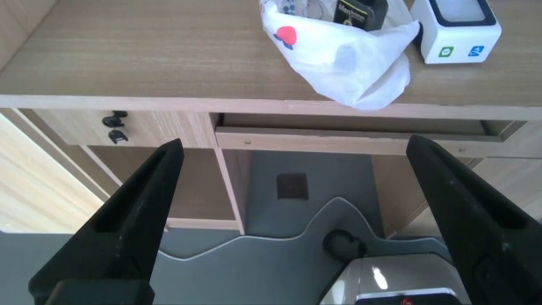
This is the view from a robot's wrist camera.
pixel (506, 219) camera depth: 8.8 cm
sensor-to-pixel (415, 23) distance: 40.0 cm
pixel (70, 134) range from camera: 48.6 cm
